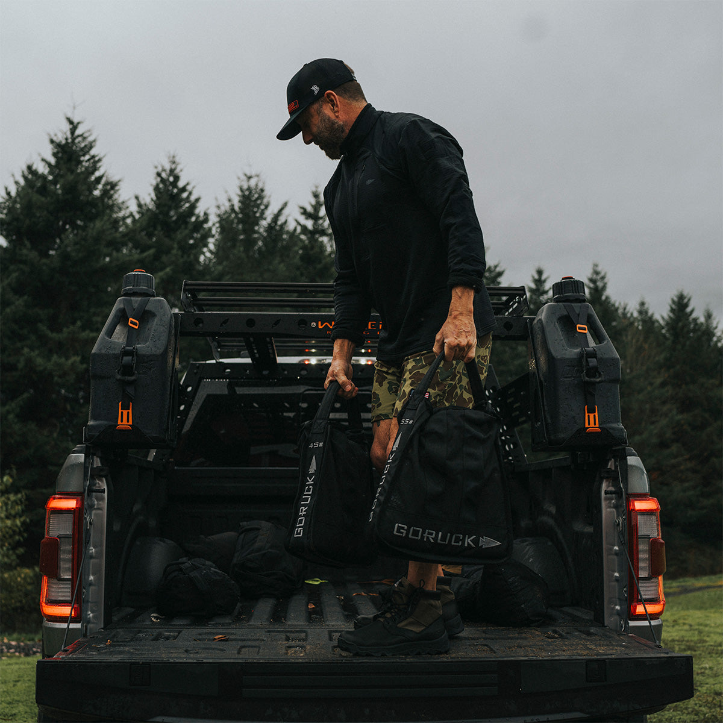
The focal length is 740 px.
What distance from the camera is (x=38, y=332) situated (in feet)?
70.7

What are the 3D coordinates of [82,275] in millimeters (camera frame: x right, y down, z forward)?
(-8589, -2646, 22703)

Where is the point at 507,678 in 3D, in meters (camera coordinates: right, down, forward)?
(0.45, 0.97, 2.26)

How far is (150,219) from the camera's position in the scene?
32.1 m

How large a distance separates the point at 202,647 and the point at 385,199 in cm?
174

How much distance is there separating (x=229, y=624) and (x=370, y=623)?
78cm

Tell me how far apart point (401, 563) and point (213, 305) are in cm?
186

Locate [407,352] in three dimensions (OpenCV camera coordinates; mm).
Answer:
(176, -36, 2820)

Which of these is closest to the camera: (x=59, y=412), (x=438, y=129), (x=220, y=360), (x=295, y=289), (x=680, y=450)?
(x=438, y=129)

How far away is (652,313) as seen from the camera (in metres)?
58.7

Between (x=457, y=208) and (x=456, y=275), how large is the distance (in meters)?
0.25

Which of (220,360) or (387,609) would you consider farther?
(220,360)

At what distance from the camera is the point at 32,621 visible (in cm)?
1852

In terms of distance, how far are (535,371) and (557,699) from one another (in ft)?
4.63

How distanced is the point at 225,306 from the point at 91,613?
65.3 inches

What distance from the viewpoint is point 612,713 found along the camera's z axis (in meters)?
2.29

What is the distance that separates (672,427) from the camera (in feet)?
142

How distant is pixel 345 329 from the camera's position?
3234mm

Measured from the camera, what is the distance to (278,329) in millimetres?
3551

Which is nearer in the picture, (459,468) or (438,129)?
(459,468)

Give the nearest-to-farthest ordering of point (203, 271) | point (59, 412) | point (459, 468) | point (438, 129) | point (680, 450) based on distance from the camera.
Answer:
point (459, 468), point (438, 129), point (59, 412), point (203, 271), point (680, 450)

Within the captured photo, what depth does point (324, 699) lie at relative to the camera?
7.21ft
